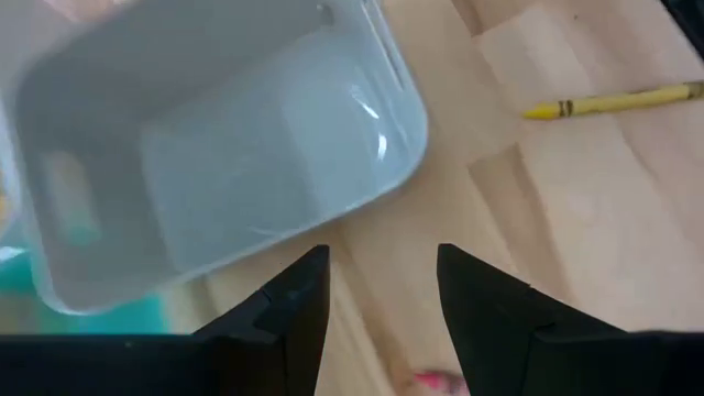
**How big is the depth gap between point (492, 41) and point (223, 320)?
A: 335 mm B: 154 mm C: 227 mm**
B

**Between point (425, 366) and point (229, 143), what's closest to the camera?
A: point (425, 366) B: point (229, 143)**
A

**distance from point (667, 39) to point (76, 293)?
A: 1009 mm B: 339 mm C: 1741 mm D: 585 mm**
B

**How far away from the viewer does point (667, 39) sit?
A: 67 mm B: 40 mm C: 195 mm D: 114 mm**
C

**Check whether the distance from the camera to point (76, 293) is below 400 mm.
A: No B: Yes**
B

**How long would a straight line from point (223, 320) to point (492, 41) be?
A: 156 mm B: 221 mm**
B

**Find the depth of point (81, 88).
A: 23 mm B: 211 mm C: 100 mm D: 48 mm**
B

**How far is point (229, 143) located from point (81, 88)?
A: 47 mm B: 25 mm C: 89 mm D: 13 mm**
C

